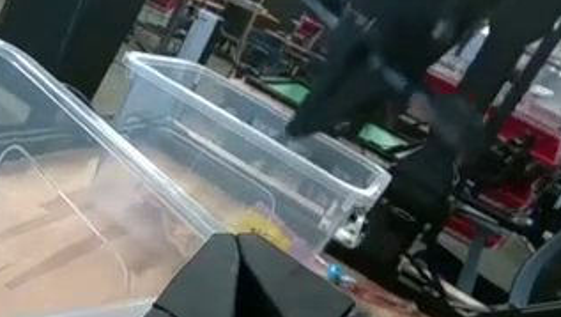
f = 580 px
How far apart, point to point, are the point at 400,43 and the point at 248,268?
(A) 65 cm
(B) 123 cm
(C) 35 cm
(C)
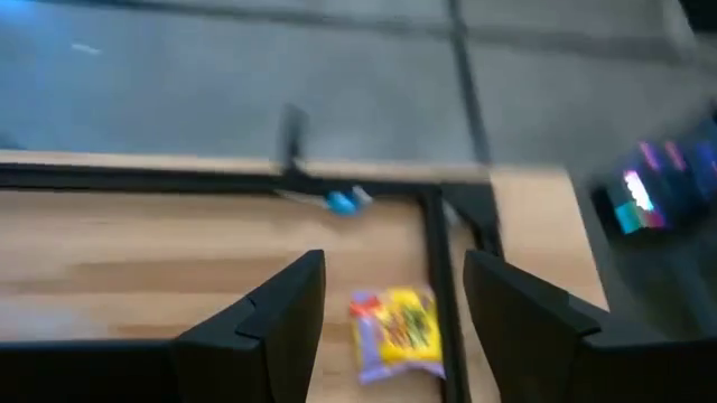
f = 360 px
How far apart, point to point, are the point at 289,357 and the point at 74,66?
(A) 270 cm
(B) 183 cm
(B)
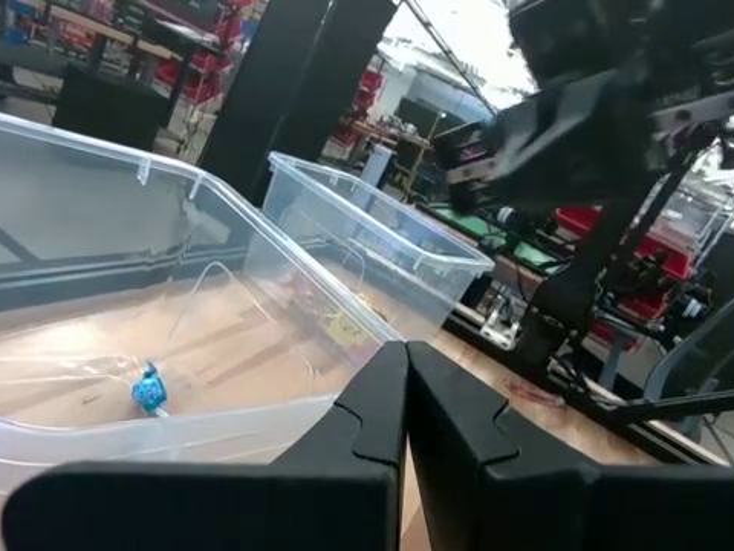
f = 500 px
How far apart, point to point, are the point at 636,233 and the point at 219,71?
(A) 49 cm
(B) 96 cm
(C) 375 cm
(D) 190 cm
(C)
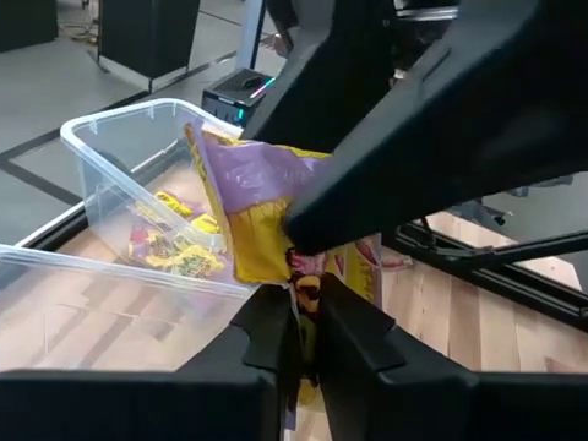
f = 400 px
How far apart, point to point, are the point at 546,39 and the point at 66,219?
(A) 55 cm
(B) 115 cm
(A)
